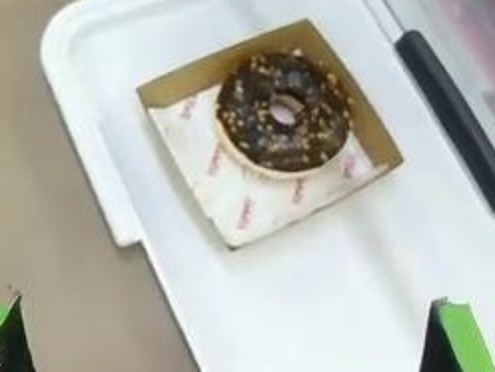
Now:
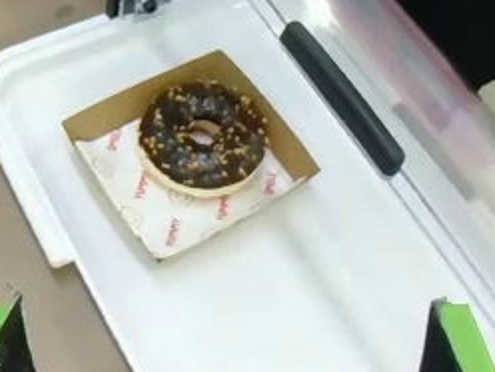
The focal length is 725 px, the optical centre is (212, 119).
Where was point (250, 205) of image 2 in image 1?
[327, 189]
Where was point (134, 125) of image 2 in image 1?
[211, 93]
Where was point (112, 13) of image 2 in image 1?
out of view
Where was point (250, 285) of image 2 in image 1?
[322, 277]
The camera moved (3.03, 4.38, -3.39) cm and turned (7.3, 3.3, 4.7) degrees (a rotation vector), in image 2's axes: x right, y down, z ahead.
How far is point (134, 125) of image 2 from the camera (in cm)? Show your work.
In image 1: (211, 93)
Lens distortion: small
Corrected for the turn = (211, 93) rotated by (-7.3, -3.3, -4.7) degrees = (171, 187)
Disparity in y = 187 - 125 = 62 px
Pixels from centre = 187 - 119 = 68 px
Depth = (focal length * move down - pixels from centre * move ahead) / disparity = (725 * 4.38 - 68 * (-3.39)) / 62 = (3175.5 - (-230.52)) / 62 = 3406.02 / 62 = 54.9 cm
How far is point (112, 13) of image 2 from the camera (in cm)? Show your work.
In image 1: out of view, so can't triangulate
Estimated depth: about 56.4 cm
